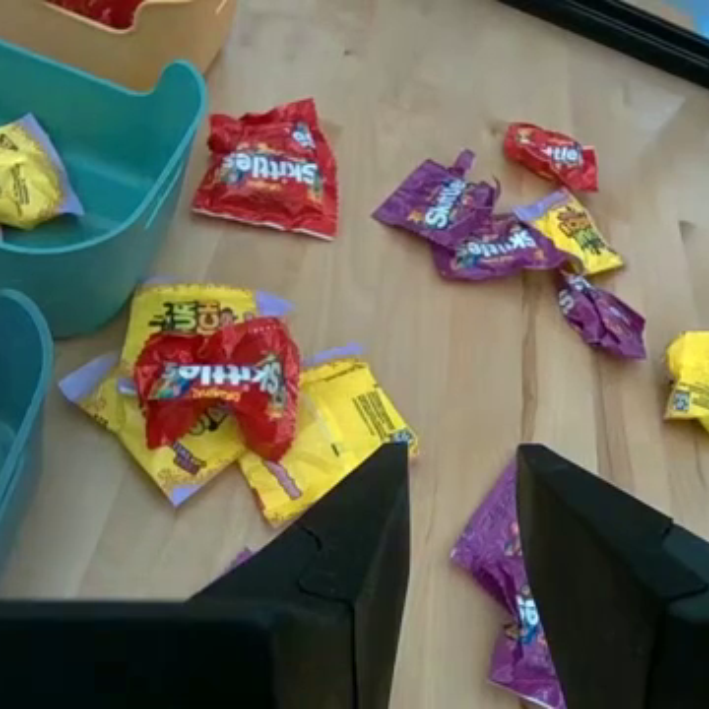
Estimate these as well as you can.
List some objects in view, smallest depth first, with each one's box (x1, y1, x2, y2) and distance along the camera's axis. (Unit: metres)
yellow candy bag: [59, 353, 246, 506], 0.270 m
red Skittles bag: [134, 317, 299, 461], 0.279 m
purple candy bag: [451, 461, 565, 709], 0.301 m
yellow candy bag: [120, 284, 293, 372], 0.308 m
yellow candy bag: [238, 358, 419, 526], 0.308 m
red Skittles bag: [193, 98, 339, 240], 0.374 m
purple candy bag: [559, 272, 646, 358], 0.404 m
purple candy bag: [431, 215, 565, 282], 0.412 m
purple candy bag: [372, 150, 498, 248], 0.419 m
yellow candy bag: [514, 189, 622, 276], 0.446 m
red Skittles bag: [504, 122, 599, 191], 0.488 m

